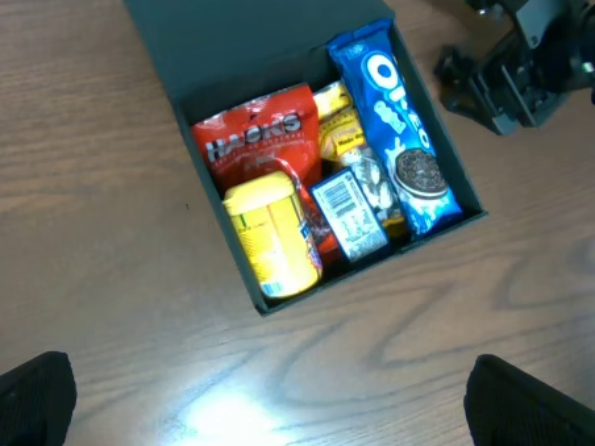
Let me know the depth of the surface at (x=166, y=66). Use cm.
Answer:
33.6
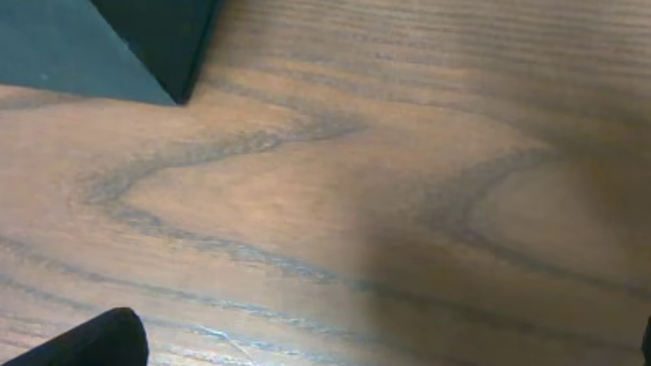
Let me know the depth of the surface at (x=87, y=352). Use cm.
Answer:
8.6
